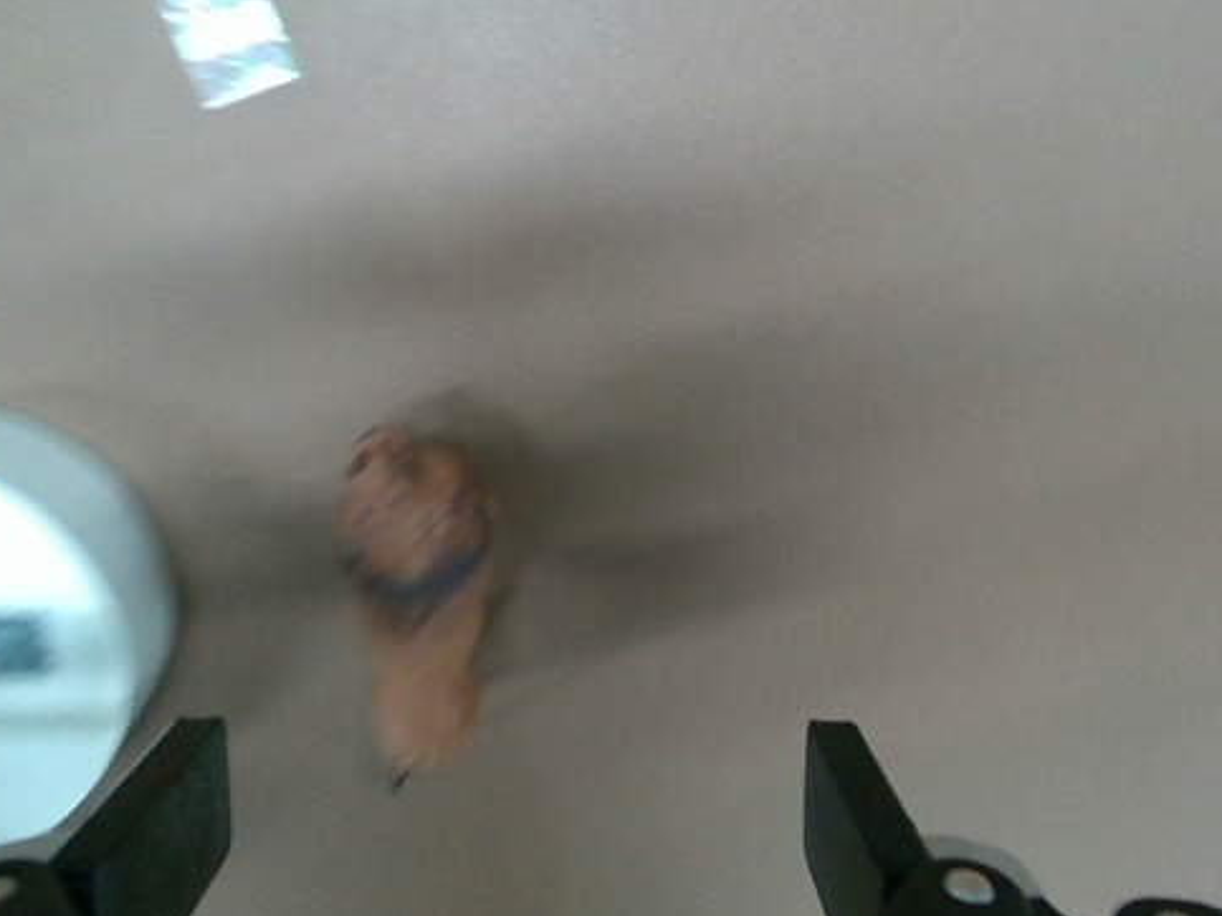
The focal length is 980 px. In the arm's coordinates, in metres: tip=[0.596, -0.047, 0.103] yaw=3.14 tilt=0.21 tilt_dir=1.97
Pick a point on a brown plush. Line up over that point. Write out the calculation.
Brown plush: pixel (418, 519)
Going straight down, the gripper lands at: (509, 479)
Error right in the image ≈ -0.019 m
Error up in the image ≈ 0.020 m, ignoring height (the point only appears below the landing spot because of the viewpoint)
Image right, in the arm's axes = (cos(yaw), sin(yaw)) = (cos(3.14), sin(3.14)) = (-1.000, 0.002)
Image up, in the arm's axes = (-sin(yaw), cos(yaw)) = (-0.002, -1.000)
Move = error right · image right + error up · image up = -0.019 · (-1.000, 0.002) + 0.020 · (-0.002, -1.000) = (0.019, -0.020) m
Target = tip + move = (0.596, -0.047) + (0.019, -0.020) = (0.615, -0.067) m
Length of the move = √(0.019² + (-0.020)²) = 0.028 m
Lined up before moving (within 0.02 m)? 0.028 ≥ 0.02, so no
